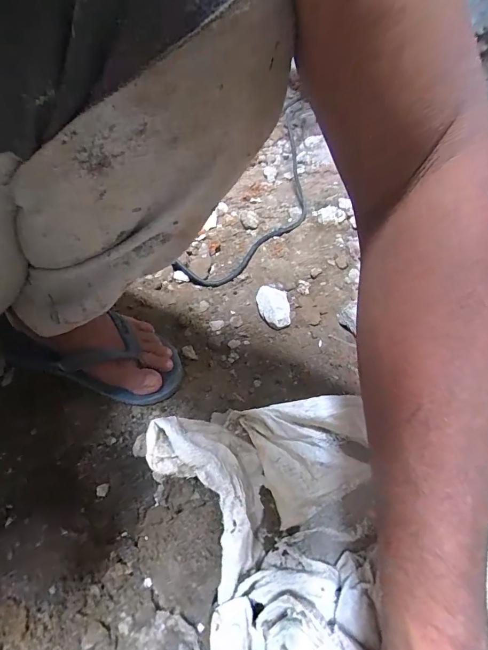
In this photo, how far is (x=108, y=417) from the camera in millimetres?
450

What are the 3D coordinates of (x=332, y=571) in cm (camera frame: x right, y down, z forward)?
(7.8, 21.7, 31.3)

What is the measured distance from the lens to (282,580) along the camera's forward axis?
0.302m

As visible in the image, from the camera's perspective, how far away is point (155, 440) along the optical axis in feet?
0.936

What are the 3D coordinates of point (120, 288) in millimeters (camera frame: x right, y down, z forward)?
(-104, -30, 300)

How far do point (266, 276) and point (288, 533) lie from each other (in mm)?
383

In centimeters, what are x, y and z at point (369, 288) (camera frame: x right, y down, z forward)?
(7.2, -2.1, 20.6)

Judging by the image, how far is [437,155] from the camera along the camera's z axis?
0.168 m

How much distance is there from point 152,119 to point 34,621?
1.285ft

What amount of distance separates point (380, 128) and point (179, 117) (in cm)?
11.1

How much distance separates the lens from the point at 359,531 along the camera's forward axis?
12.84 inches

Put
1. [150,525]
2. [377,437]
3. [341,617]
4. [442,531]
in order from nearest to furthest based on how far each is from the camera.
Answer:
[442,531] < [377,437] < [341,617] < [150,525]

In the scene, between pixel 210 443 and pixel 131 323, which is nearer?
pixel 210 443

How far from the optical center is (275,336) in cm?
53.9

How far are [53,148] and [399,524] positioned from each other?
23.2 cm

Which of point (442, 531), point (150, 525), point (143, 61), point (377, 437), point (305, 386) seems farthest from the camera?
point (305, 386)

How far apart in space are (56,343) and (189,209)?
0.319 m

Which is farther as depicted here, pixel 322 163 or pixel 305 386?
pixel 322 163

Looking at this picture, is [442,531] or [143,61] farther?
[442,531]

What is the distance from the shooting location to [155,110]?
0.476ft

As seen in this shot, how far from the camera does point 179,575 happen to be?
1.021 ft

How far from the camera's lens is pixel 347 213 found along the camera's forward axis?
26.24 inches

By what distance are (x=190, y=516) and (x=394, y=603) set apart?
0.735ft
